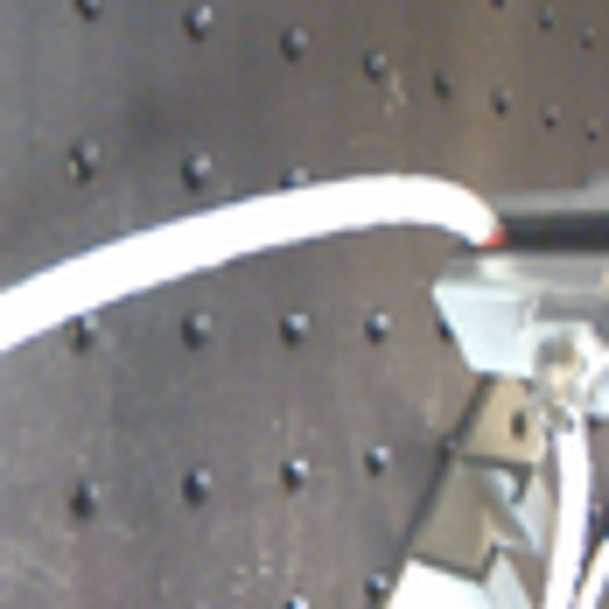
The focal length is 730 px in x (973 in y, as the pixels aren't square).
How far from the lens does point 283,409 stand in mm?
164

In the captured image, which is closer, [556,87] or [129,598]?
[129,598]

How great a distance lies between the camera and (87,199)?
0.14 metres

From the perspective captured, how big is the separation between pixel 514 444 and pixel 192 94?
0.12 m

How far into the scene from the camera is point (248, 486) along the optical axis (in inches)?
6.24

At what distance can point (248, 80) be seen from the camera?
15.9 cm

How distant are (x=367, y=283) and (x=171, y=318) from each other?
2.06 inches

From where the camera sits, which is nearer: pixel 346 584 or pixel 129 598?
pixel 129 598

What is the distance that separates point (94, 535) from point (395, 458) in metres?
0.08

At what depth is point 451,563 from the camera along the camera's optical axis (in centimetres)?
17.2

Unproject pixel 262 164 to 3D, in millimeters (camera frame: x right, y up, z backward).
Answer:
(-9, 23, -161)

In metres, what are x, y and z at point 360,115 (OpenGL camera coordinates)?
(0.014, 0.035, -0.177)

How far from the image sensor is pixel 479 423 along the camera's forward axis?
0.644 feet

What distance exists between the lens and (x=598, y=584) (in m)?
0.23

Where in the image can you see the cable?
[122,290]

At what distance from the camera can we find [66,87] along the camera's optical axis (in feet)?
0.44

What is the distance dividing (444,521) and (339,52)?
94 mm

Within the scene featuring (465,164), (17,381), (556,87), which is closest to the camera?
(17,381)
